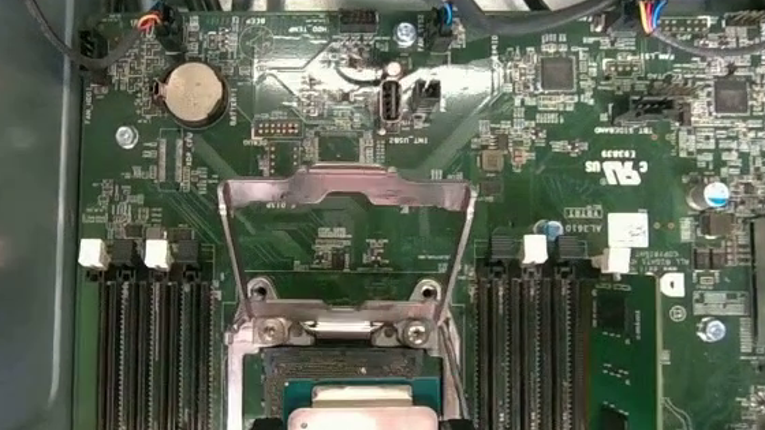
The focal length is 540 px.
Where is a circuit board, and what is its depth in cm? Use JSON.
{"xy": [588, 134], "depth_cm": 18.1}
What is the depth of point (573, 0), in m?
0.197
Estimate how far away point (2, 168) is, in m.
0.147
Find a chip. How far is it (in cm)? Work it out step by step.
Pixel: (558, 68)
Edge pixels: (540, 73), (574, 73)
Apparent span = 574 - 540 = 34 px
Real span ≈ 1.2 cm
Depth = focal length × real span / apparent span = 540 × 1.2 / 34 = 19.1 cm
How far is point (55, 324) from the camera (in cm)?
17.4
